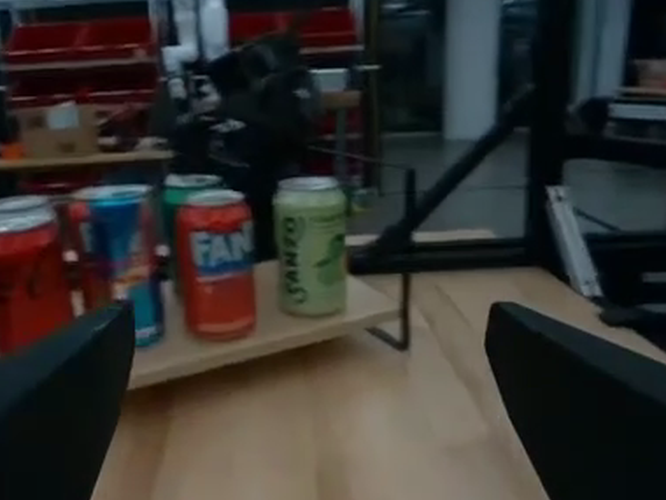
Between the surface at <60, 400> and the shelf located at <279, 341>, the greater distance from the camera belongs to the shelf located at <279, 341>.
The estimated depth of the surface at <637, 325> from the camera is 62.5 cm.
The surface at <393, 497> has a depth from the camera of 38.0 cm.
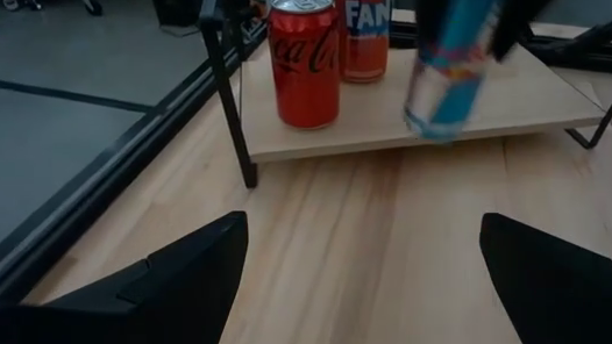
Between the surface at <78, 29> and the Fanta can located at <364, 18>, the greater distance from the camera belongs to the surface at <78, 29>.
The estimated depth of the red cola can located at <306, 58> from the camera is 33.3 cm.
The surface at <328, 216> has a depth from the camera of 36.7 cm.
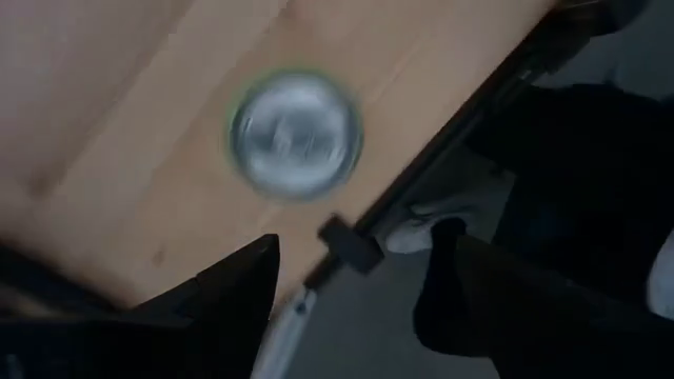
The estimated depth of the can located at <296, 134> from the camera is 26.6 cm.
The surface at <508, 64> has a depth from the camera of 27.4 cm.
